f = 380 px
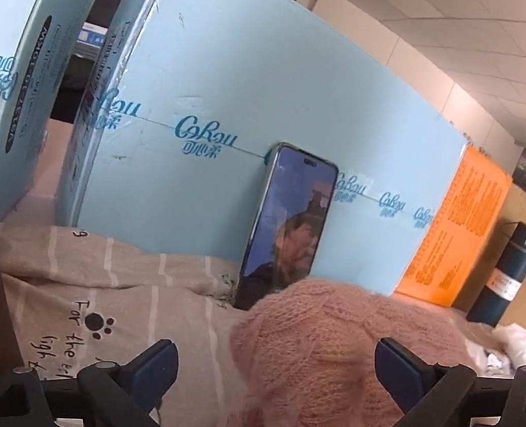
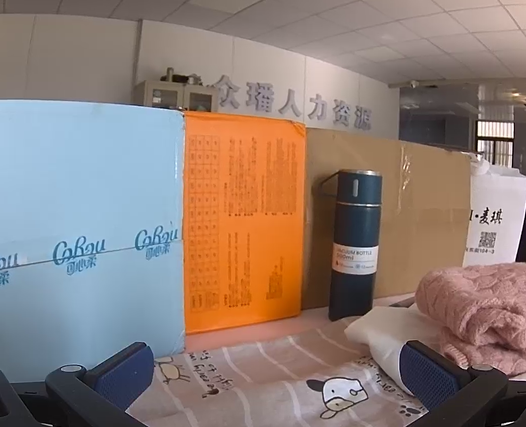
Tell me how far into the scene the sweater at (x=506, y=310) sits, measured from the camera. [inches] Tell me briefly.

Maybe 11.6 in.

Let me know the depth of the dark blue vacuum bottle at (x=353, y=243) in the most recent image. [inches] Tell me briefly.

Around 20.3 in.

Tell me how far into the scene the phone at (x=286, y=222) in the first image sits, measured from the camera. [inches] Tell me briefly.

Approximately 13.6 in.

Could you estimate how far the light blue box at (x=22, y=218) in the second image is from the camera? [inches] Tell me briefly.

Depth: 10.9 in.

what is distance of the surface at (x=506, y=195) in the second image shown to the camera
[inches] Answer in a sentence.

It's 30.6 in away.

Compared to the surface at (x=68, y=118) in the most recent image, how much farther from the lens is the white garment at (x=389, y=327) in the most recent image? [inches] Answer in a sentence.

The white garment at (x=389, y=327) in the most recent image sits 3.5 in further back.

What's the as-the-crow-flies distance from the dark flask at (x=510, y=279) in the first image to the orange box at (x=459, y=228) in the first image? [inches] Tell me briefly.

roughly 5.8 in

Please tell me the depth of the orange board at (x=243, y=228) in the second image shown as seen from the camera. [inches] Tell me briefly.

Around 19.9 in.

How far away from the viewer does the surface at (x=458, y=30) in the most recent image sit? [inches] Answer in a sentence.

The depth is 133.2 in.

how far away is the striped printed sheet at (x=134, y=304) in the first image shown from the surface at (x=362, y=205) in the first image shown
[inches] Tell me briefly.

Estimated: 11.1 in.

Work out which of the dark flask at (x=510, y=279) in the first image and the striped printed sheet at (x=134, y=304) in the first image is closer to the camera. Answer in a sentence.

That would be the striped printed sheet.

